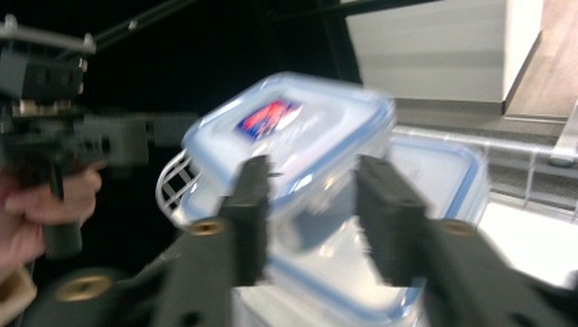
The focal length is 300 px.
Is the spot at pixel <386, 55> less than 84cm away from where the picture was taken?
No
Locate a blue-rimmed lid and estimate the distance from the camera (centimeters). If it isn't there, say "null".
<300, 130>, 17cm
